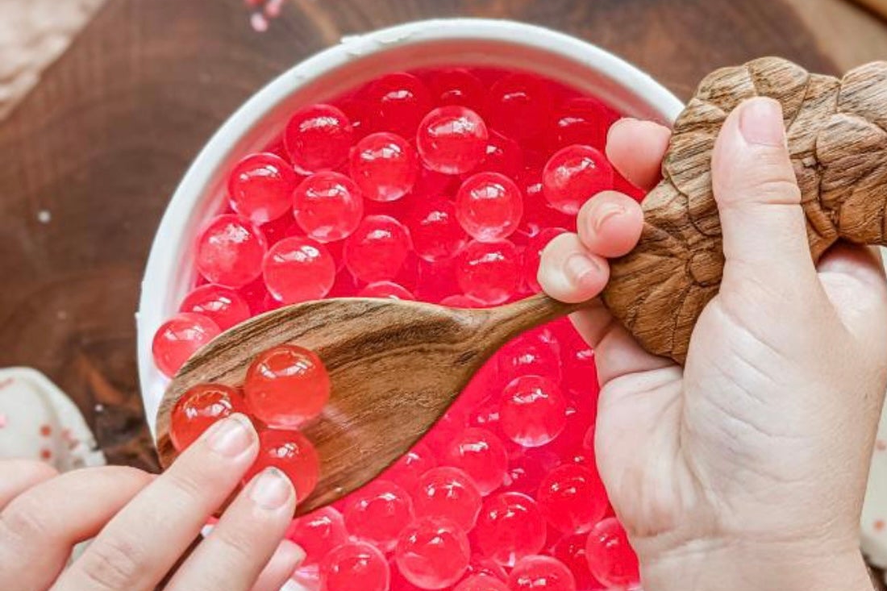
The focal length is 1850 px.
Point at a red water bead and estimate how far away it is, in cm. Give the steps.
Position in the image: (286, 386)
Edge pixels: (245, 392), (330, 380)
Size in pixels = sqrt((330 - 245)**2 + (392 - 380)**2) = 86 px
Actual size ~ 1.9 cm
Distance = focal length * actual size / size in pixels = 1850 * 1.9 / 86 = 40.9 cm
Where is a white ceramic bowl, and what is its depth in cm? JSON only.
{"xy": [268, 122], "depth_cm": 45.3}
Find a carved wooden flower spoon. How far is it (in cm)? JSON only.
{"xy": [667, 280], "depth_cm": 40.9}
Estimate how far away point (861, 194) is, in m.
0.398
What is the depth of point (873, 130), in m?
0.395
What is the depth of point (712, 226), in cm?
40.4
